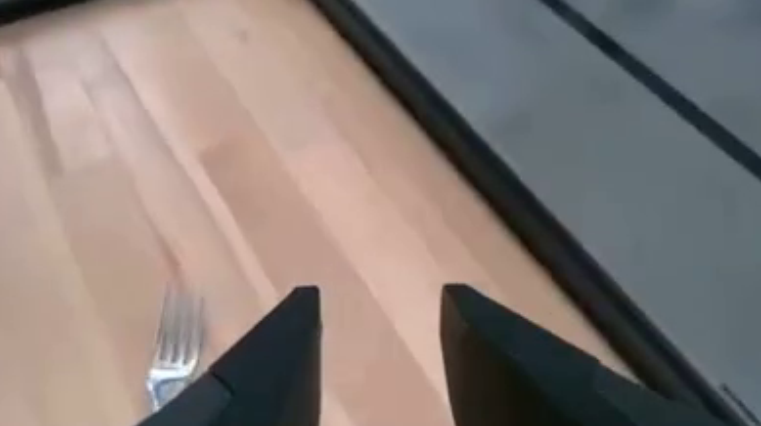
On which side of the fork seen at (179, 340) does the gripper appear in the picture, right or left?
Right
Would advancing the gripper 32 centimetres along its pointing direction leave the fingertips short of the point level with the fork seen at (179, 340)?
No
